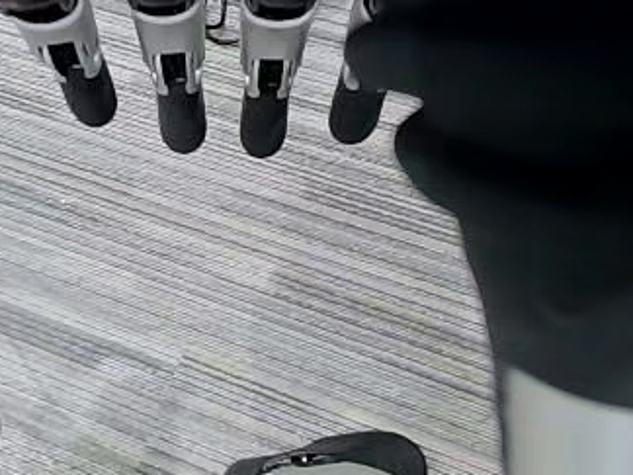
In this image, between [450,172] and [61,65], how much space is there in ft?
0.379

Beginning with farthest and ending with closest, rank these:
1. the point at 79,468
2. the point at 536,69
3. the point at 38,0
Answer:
the point at 79,468 → the point at 38,0 → the point at 536,69

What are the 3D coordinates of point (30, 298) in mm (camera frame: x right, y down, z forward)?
(-284, 61, 578)

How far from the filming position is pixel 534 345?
8.0cm

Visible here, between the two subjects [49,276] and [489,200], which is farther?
[49,276]

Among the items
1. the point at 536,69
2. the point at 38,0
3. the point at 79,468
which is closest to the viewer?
the point at 536,69

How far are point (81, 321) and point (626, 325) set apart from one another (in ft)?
1.877

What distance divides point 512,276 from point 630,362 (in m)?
0.016

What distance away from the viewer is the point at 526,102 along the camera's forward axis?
0.204 feet

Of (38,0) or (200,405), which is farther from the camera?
(200,405)

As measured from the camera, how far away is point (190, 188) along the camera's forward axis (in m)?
0.629

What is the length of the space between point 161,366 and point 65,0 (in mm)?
498

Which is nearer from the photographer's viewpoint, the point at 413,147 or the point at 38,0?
the point at 413,147

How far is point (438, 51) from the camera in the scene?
0.065 m

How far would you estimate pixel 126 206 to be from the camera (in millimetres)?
617

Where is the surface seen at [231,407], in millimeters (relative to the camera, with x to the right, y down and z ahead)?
(-79, 157, 565)

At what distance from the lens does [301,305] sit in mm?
600

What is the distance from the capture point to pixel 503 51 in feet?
0.199

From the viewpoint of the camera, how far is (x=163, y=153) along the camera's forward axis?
643 millimetres

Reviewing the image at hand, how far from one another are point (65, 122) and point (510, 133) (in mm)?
674

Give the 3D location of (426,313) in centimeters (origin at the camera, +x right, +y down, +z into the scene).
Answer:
(10.4, 7.3, 61.0)

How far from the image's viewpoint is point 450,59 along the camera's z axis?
6.4cm

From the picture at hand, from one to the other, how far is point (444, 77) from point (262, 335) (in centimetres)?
53.7
